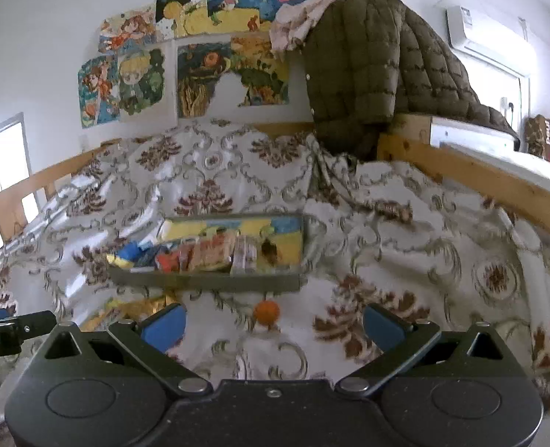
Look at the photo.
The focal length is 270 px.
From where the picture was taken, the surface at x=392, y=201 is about 537 millimeters away.
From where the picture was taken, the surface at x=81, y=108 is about 1087 millimeters away.
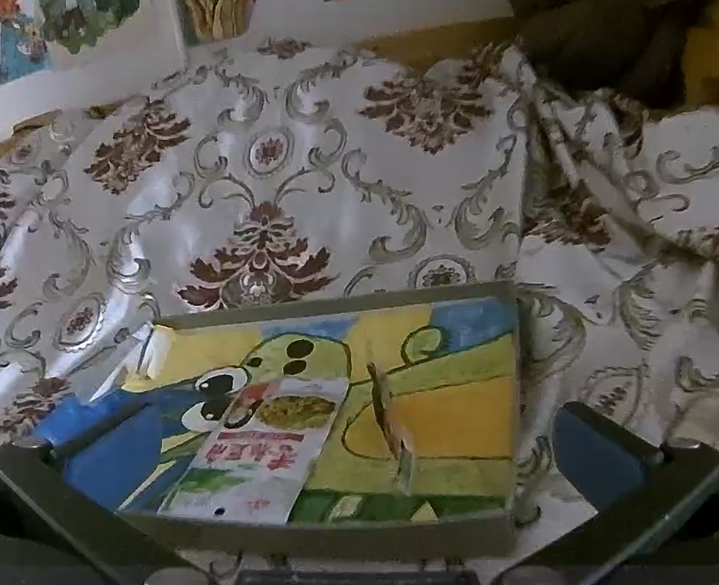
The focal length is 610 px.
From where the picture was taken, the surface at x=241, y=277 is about 632 millimeters away.
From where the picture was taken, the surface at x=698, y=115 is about 478 millimeters away.
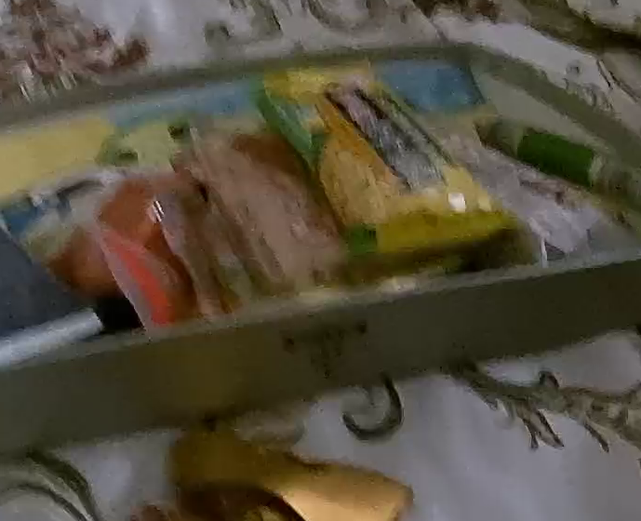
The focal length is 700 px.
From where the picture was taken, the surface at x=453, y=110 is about 397 millimeters away.
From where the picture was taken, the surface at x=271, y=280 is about 212 millimeters away.
